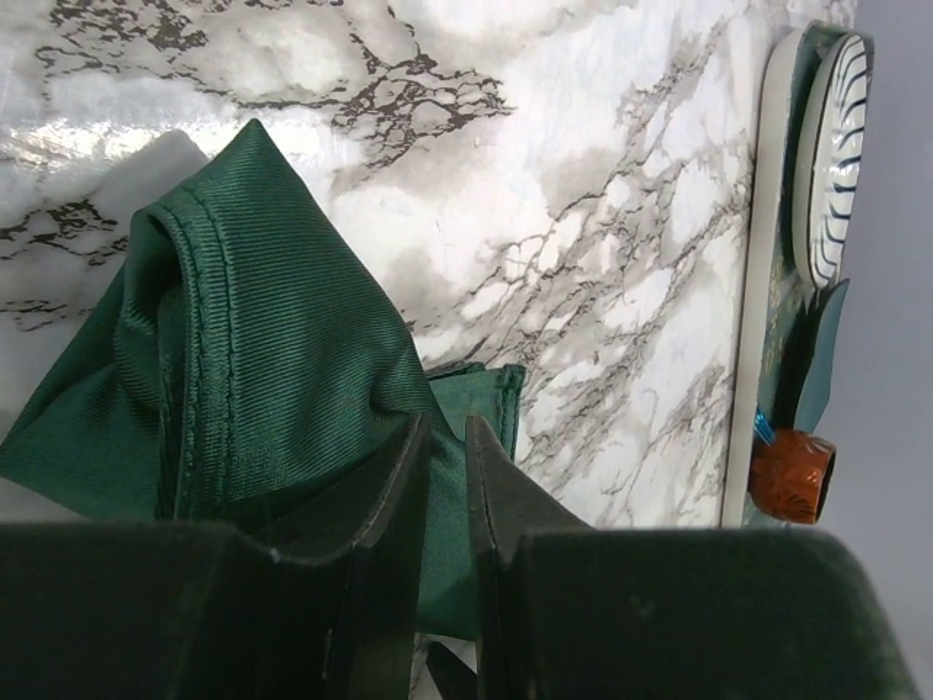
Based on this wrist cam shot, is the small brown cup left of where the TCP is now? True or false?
False.
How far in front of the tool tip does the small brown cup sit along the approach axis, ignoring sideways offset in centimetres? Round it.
15
